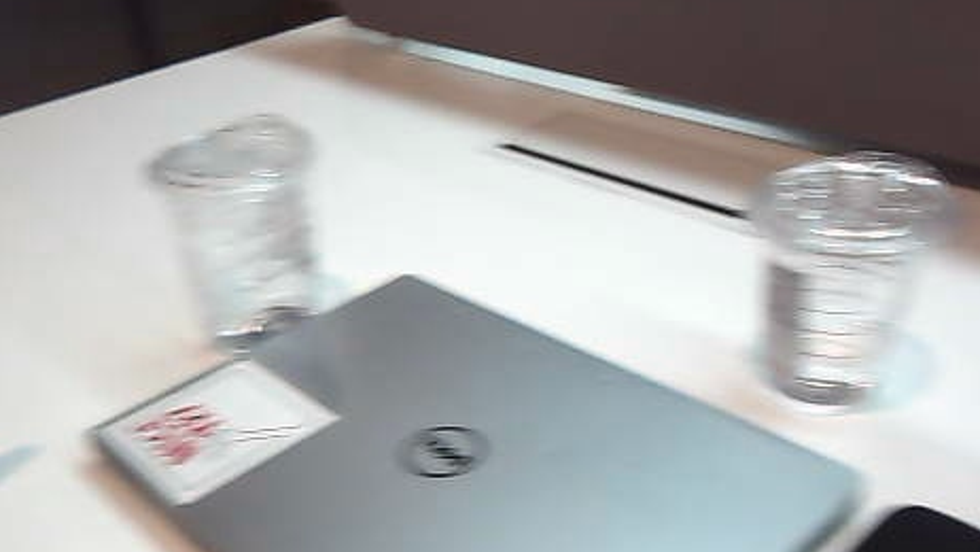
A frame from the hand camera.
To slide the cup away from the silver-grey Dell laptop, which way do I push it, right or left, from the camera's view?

Right

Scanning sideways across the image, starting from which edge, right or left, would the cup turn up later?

Left

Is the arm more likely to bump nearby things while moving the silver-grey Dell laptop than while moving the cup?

Yes

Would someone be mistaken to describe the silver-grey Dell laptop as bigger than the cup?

No

